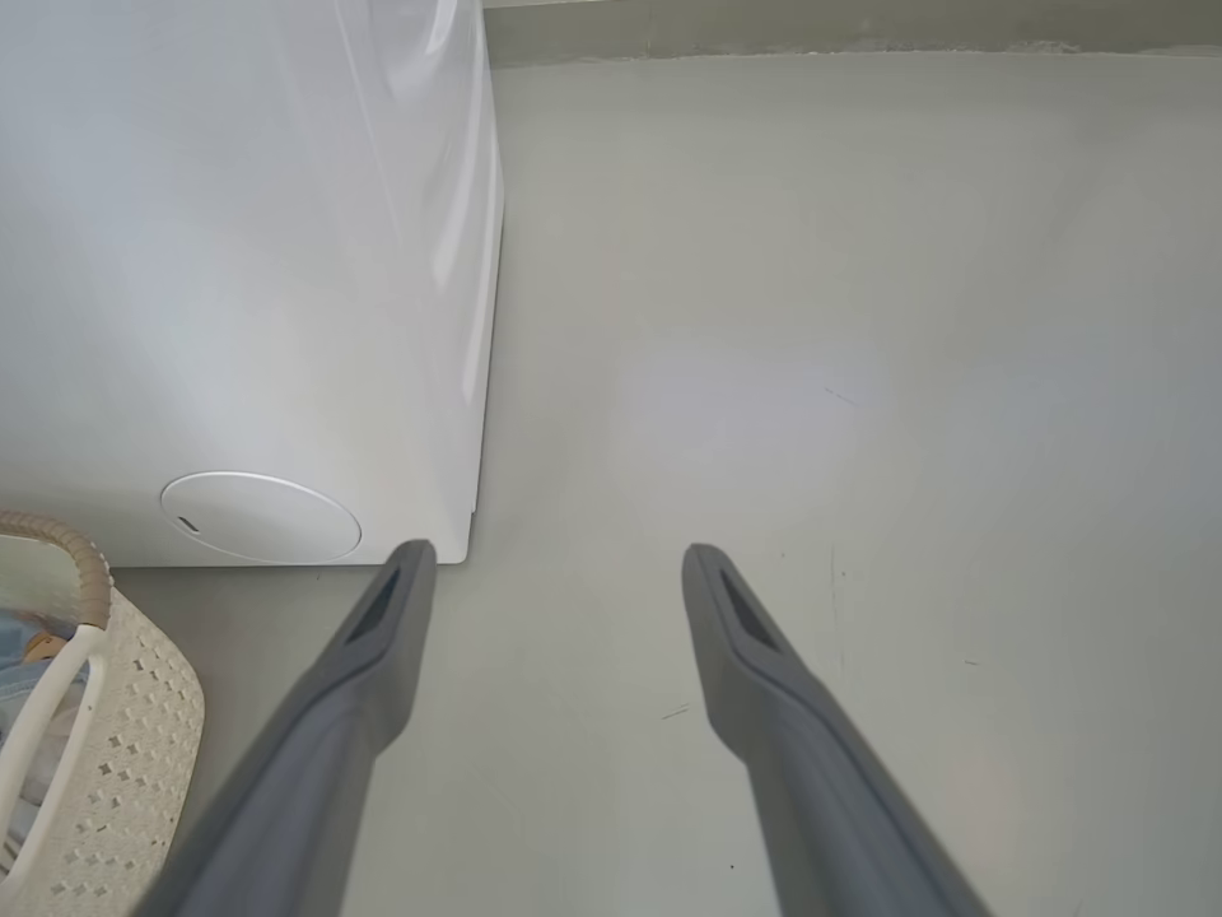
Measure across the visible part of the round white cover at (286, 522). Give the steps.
Actual size ≈ 10.6 cm
Edges: (159, 502), (361, 535)
Apparent size = √((361 - 159)² + (535 - 502)²) = 205 px
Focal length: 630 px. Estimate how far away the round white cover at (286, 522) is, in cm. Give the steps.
Depth = focal length · actual size / apparent size = 630 · 10.6 / 205 = 32.6 cm
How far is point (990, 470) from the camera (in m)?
0.410
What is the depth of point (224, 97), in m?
0.158
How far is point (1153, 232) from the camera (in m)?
0.531
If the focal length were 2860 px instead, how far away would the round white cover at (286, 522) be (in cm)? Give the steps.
Depth = focal length · actual size / apparent size = 2860 · 10.6 / 205 = 147.9 cm
